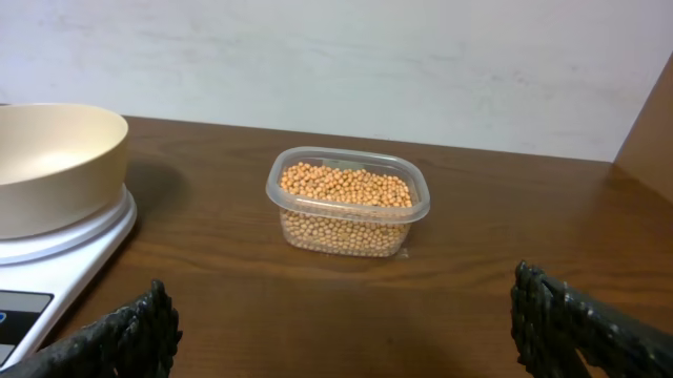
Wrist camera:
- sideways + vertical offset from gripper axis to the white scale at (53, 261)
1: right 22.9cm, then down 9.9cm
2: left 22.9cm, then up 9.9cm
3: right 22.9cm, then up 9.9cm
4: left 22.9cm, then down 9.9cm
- 4
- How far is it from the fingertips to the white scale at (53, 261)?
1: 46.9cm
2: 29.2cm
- 2
